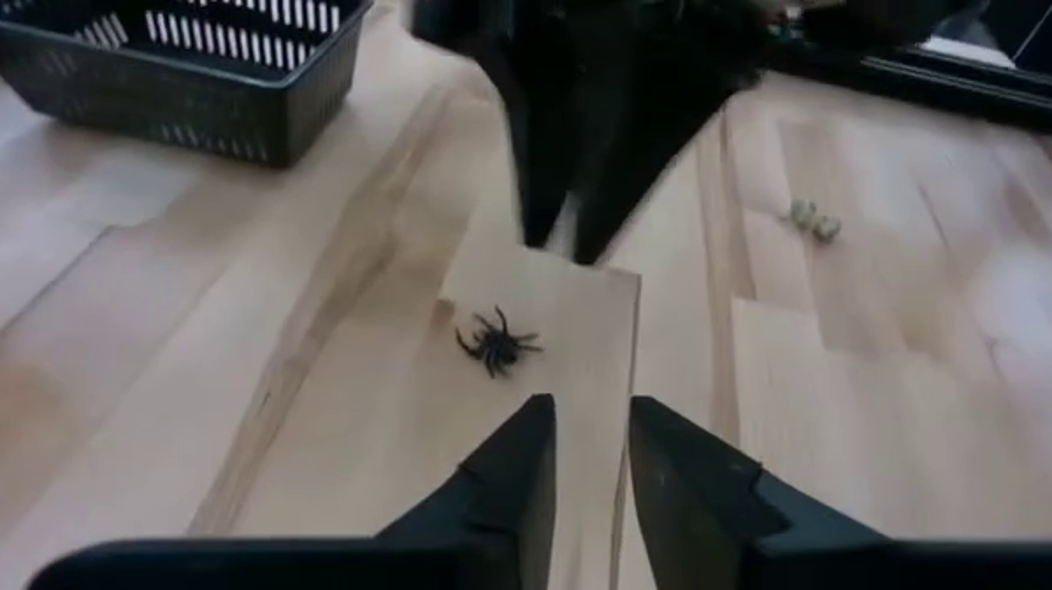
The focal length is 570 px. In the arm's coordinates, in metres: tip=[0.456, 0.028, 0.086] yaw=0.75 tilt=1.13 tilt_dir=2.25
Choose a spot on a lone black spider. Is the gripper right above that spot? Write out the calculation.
Lone black spider: pixel (494, 343)
Going straight down, the gripper lands at: (529, 585)
Offset right in the image ≈ -0.017 m
Offset up in the image ≈ 0.092 m
Image right, in the arm's axes = (cos(yaw), sin(yaw)) = (cos(0.75), sin(0.75)) = (0.732, 0.682)
Image up, in the arm's axes = (-sin(yaw), cos(yaw)) = (-0.682, 0.732)
Move = offset right × image right + offset up × image up = -0.017 × (0.732, 0.682) + 0.092 × (-0.682, 0.732) = (-0.075, 0.056) m
New position = tip + move = (0.456, 0.028) + (-0.075, 0.056) = (0.381, 0.084) m
Distance to move = √((-0.075)² + 0.056²) = 0.094 m
Lined up (within 0.02 m)? 0.094 ≥ 0.02, so no
